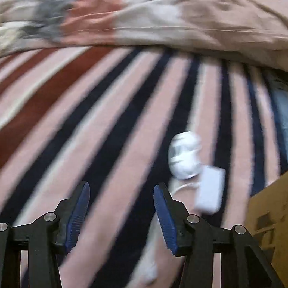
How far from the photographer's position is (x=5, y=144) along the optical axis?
0.184 metres

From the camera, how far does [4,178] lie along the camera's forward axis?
157 millimetres

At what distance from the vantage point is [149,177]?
0.184 meters

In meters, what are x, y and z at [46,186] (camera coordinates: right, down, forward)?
(-0.110, 0.050, 0.164)

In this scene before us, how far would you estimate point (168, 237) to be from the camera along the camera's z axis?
0.250 feet

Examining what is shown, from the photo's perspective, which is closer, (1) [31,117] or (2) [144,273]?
(2) [144,273]

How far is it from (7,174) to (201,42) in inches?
17.03

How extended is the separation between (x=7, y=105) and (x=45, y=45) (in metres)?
0.243

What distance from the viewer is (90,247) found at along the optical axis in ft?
0.447

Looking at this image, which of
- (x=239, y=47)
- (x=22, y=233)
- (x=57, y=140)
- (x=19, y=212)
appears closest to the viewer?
(x=22, y=233)

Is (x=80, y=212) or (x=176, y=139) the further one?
(x=176, y=139)

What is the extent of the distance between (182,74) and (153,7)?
0.186 m

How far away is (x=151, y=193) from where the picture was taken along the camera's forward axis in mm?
175

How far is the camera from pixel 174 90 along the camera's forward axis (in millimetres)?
270

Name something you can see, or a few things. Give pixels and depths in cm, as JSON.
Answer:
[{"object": "white rectangular charger block", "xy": [211, 192], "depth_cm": 16.6}, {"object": "striped blanket", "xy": [70, 127], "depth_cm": 21.2}]

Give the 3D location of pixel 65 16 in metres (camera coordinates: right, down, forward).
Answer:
(-0.196, -0.353, 0.321)

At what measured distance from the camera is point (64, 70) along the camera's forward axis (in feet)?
0.946

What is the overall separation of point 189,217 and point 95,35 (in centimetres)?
42.5
